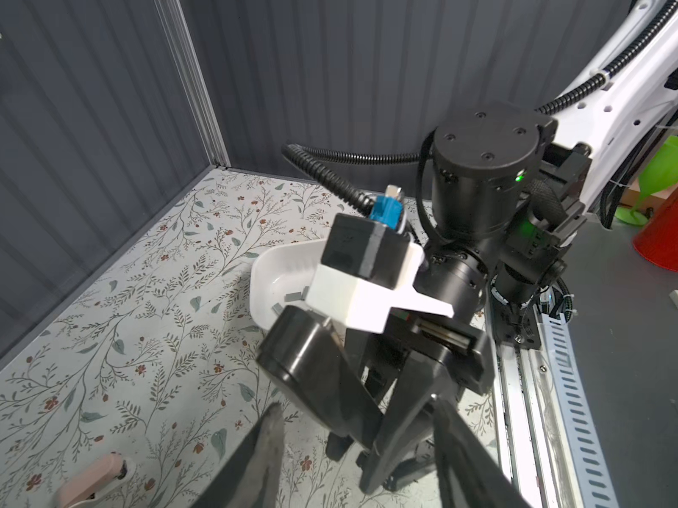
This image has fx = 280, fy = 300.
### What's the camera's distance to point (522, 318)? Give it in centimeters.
45.7 centimeters

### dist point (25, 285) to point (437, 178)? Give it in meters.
0.662 meters

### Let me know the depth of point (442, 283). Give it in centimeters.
19.6 centimeters

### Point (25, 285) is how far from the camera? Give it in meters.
0.500 meters

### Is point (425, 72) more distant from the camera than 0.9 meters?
No

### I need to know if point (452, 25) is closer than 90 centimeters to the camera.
Yes

